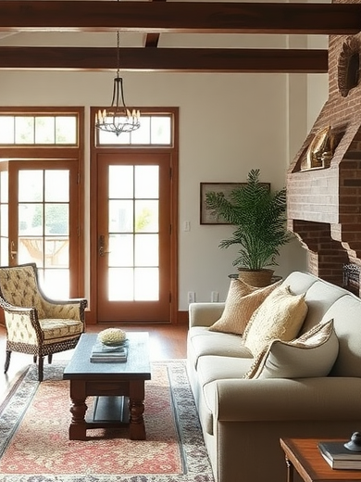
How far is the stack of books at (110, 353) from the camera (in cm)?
522.3
